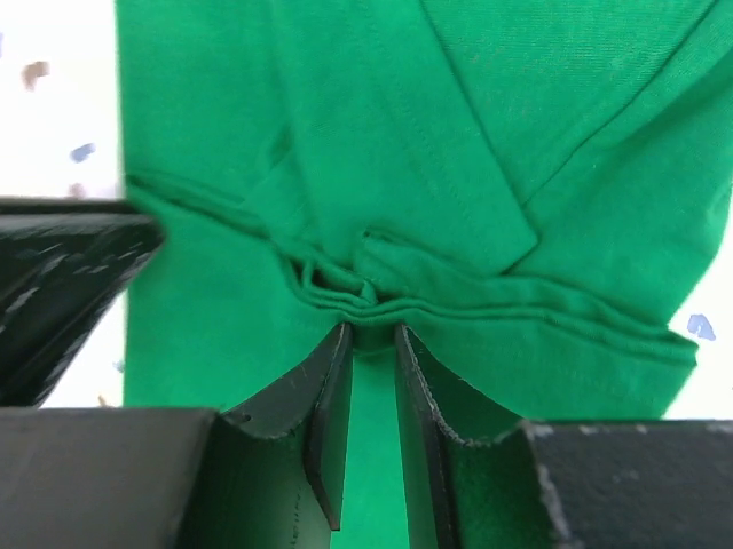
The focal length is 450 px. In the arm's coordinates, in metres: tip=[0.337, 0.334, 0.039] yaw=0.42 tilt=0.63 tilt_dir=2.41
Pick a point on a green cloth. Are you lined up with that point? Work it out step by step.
Green cloth: at (493, 174)
Spot straight below the gripper: (379, 325)
Gap right in the picture ≈ 0.034 m
Gap up in the picture ≈ 0.053 m
Picture right, in the arm's axes = (cos(yaw), sin(yaw)) = (cos(0.42), sin(0.42)) = (0.913, 0.408)
Picture up, in the arm's axes = (-sin(yaw), cos(yaw)) = (-0.408, 0.913)
Move = gap right * picture right + gap up * picture up = 0.034 * (0.913, 0.408) + 0.053 * (-0.408, 0.913) = (0.009, 0.062) m
Target = tip + move = (0.337, 0.334) + (0.009, 0.062) = (0.346, 0.396) m
Length of the move = sqrt(0.009^2 + 0.062^2) = 0.063 m
Lined up (within 0.02 m)? 0.063 >= 0.02, so no
